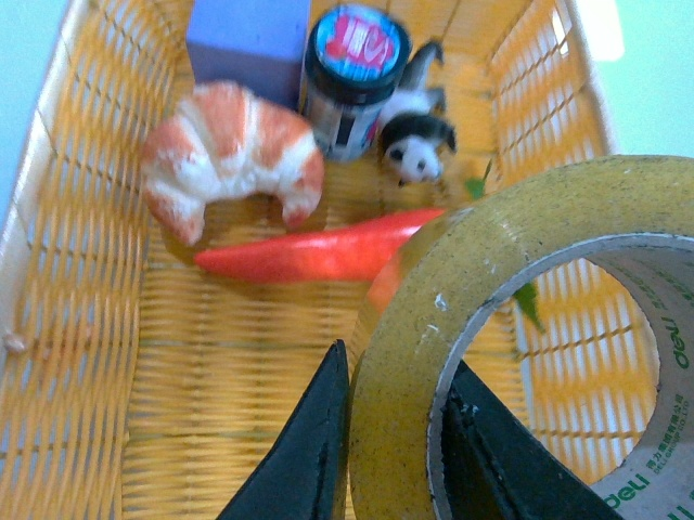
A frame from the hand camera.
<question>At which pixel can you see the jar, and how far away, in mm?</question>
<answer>[349, 65], 214 mm</answer>
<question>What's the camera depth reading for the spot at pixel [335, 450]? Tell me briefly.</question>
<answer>Around 69 mm.</answer>
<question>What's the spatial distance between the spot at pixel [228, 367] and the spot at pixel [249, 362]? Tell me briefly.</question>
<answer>12 mm</answer>
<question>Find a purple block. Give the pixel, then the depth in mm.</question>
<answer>[244, 37], 230 mm</answer>
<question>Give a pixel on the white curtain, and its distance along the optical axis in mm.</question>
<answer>This photo doesn't show any white curtain.</answer>
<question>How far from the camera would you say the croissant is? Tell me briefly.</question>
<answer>Estimated at 220 mm.</answer>
